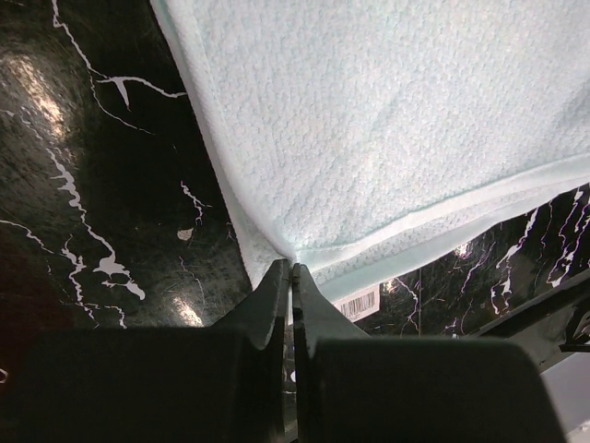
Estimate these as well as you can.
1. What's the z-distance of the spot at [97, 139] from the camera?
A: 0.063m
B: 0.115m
B
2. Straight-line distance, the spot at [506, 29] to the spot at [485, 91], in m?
0.025m
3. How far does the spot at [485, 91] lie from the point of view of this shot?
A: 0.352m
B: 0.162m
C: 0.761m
B
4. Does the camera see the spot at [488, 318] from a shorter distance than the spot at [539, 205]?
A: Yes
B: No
B
